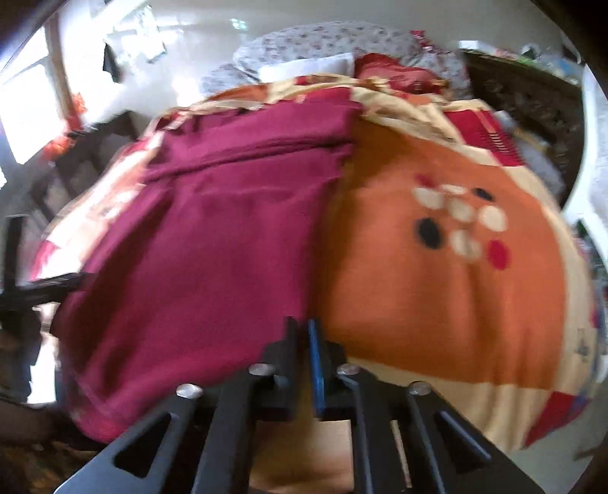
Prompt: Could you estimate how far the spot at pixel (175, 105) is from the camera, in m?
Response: About 1.250 metres.

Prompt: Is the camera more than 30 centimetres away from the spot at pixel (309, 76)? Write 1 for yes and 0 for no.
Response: 1

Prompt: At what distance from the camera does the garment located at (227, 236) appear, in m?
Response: About 0.193 metres.

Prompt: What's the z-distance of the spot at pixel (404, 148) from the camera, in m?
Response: About 0.270 metres.

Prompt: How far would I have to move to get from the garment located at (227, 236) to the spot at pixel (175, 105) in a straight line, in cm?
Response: About 177.0 centimetres.

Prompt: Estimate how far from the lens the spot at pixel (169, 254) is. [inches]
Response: About 7.4 inches.

